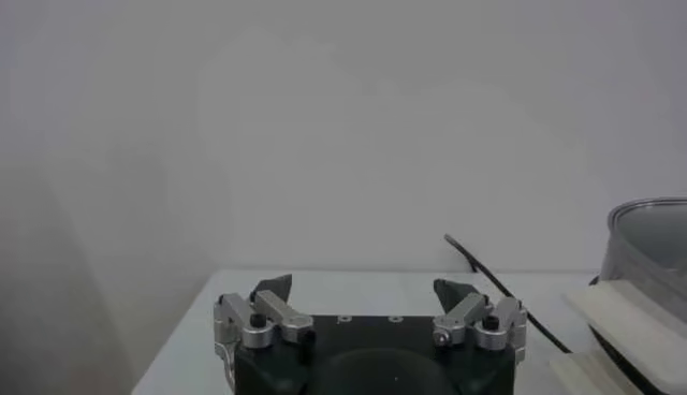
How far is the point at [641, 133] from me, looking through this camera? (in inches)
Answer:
20.9
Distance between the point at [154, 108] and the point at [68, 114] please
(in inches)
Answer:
4.9
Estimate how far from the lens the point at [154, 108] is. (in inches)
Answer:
20.1
